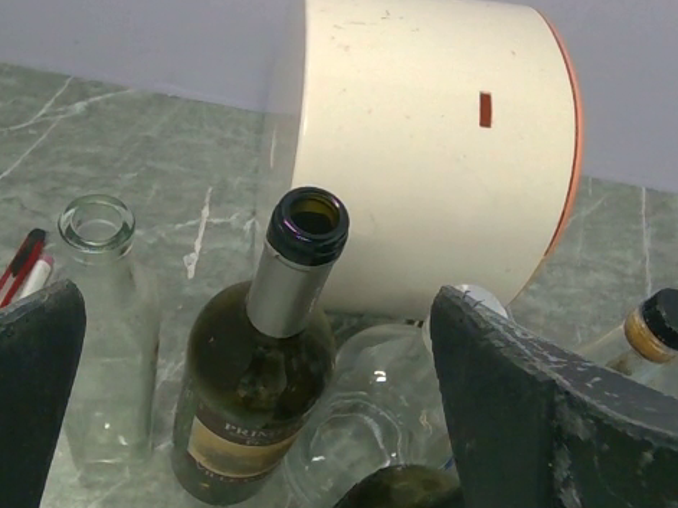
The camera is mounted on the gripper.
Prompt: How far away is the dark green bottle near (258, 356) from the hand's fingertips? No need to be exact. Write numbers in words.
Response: One hundred thirty-nine millimetres.

